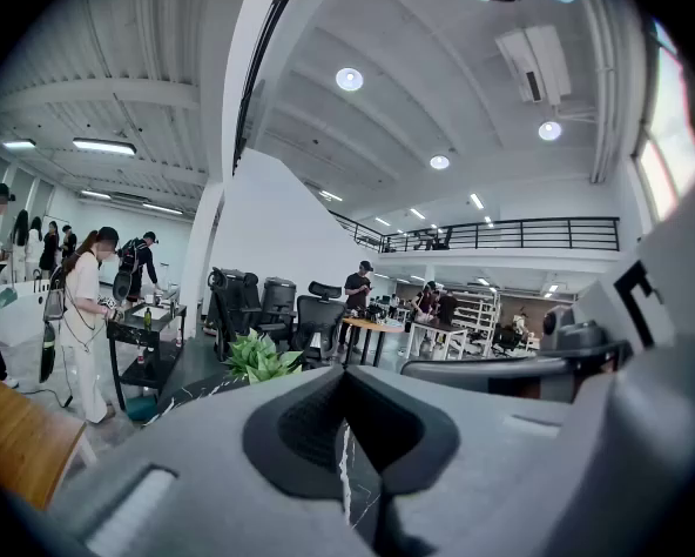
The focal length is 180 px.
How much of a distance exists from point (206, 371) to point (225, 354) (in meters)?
0.608

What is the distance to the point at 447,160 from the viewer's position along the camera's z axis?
3899 millimetres

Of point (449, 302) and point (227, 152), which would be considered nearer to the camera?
point (227, 152)

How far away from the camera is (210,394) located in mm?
453

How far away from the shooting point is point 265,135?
4781mm

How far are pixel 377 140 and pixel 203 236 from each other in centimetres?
551.9

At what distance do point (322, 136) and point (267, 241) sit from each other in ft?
14.162

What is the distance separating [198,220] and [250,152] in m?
2.126

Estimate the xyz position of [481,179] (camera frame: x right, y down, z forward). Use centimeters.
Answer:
(405.9, -301.5, 420.7)

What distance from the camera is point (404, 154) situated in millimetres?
5116

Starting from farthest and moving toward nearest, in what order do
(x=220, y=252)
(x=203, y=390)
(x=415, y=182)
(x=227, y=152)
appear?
(x=415, y=182)
(x=220, y=252)
(x=227, y=152)
(x=203, y=390)

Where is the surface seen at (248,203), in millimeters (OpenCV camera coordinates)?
(-1961, -1489, 3098)

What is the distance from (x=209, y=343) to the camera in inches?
80.25

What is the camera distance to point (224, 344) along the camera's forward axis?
1.283 m

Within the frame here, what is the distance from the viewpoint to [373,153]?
17.538 ft

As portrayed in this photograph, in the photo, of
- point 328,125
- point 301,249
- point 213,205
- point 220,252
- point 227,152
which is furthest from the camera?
point 328,125

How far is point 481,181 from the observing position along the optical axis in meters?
4.224

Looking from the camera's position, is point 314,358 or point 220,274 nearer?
point 220,274

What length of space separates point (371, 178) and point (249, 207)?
5.283 metres

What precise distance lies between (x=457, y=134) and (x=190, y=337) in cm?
746.8

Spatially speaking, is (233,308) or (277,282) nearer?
(233,308)

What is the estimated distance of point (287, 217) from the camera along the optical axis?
11.697ft

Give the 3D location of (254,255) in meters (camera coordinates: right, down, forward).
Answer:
(-1.807, -0.450, 3.186)
